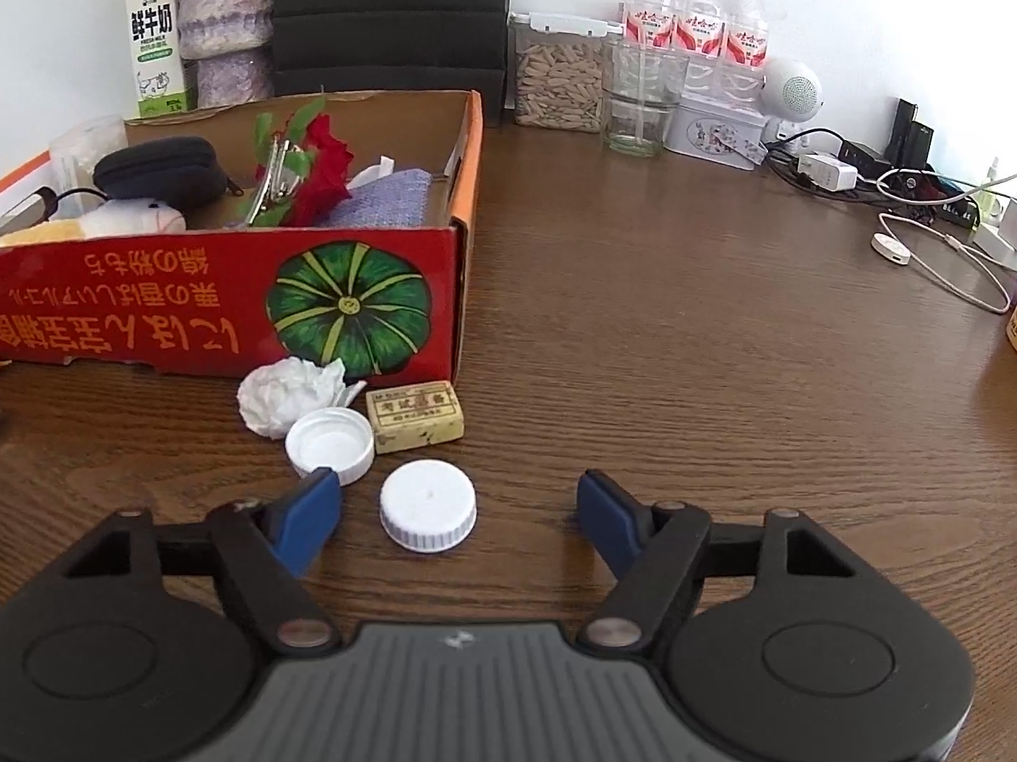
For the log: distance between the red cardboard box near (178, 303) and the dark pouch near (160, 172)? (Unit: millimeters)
114 millimetres

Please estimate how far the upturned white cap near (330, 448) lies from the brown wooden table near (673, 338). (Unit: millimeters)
166 millimetres

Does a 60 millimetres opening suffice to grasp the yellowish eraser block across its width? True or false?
true

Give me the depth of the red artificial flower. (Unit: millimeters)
212 millimetres

